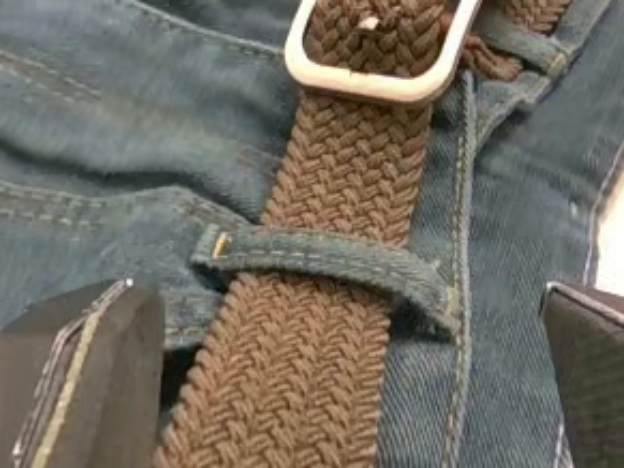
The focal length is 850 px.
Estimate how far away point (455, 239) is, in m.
0.20
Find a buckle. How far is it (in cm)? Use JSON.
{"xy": [419, 91], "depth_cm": 19.9}
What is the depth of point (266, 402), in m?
0.14
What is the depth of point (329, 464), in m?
0.14
